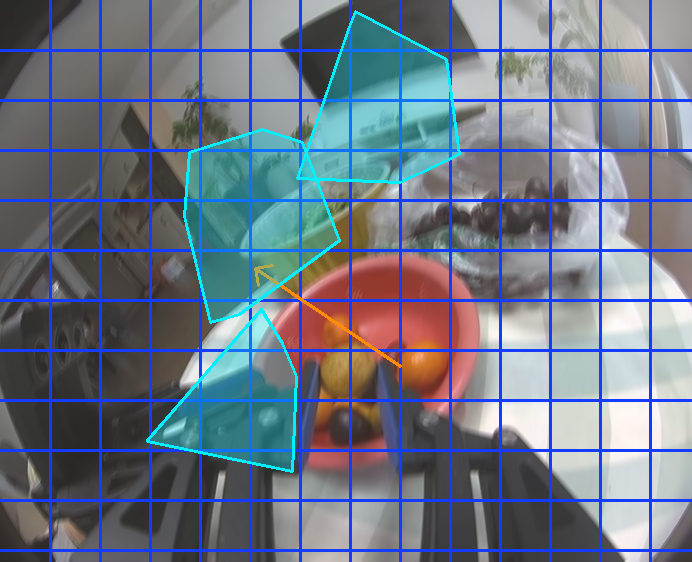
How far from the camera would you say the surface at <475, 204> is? approximately 0.297 m
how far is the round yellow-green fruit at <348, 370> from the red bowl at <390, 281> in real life approximately 0.156 m
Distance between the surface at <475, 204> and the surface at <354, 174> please approximately 0.221 m
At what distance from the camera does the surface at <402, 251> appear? approximately 0.276 m
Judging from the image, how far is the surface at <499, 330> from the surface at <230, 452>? approximately 0.219 m
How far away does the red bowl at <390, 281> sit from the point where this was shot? approximately 0.255 m
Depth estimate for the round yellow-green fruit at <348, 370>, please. approximately 0.113 m
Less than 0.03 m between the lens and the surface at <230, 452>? no
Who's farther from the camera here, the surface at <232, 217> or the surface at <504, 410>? the surface at <232, 217>
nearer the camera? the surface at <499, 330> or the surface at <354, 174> the surface at <499, 330>
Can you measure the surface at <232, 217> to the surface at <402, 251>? approximately 2.900 m
